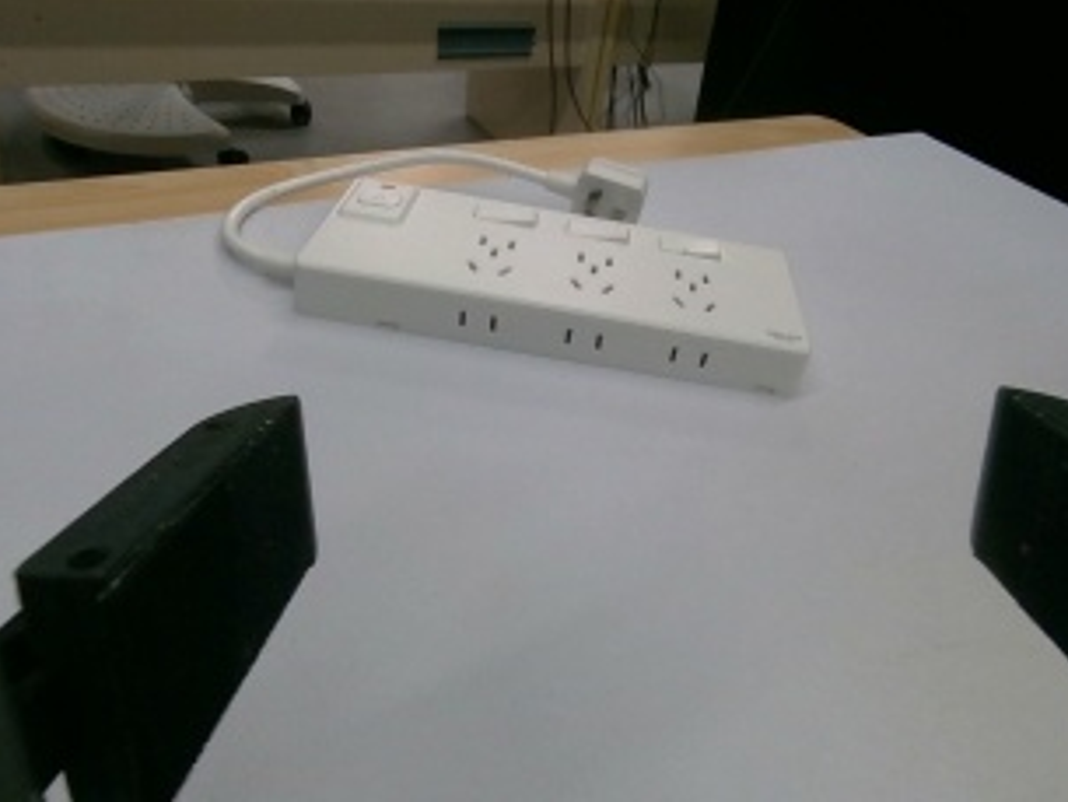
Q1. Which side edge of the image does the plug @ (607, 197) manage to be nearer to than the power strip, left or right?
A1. Right.

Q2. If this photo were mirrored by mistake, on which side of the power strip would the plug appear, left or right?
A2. Left.

